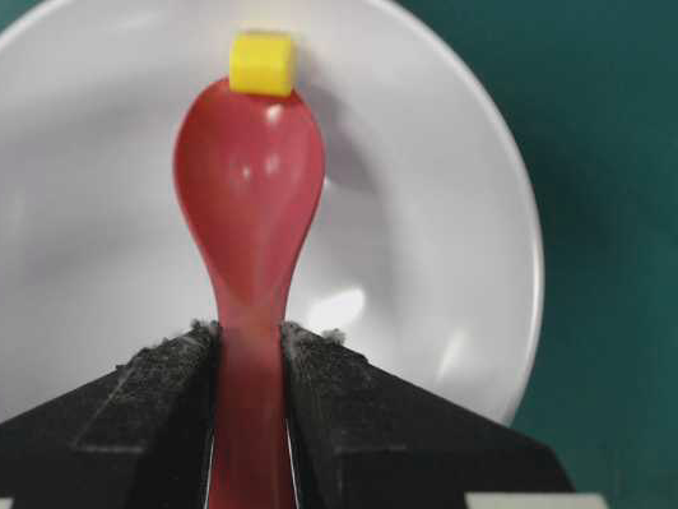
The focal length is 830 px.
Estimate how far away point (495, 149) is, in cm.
19.0
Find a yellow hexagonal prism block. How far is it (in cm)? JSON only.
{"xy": [264, 61], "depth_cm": 18.8}
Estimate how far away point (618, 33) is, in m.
0.25
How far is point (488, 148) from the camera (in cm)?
19.2
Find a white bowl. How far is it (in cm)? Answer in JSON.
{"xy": [17, 255], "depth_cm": 22.2}
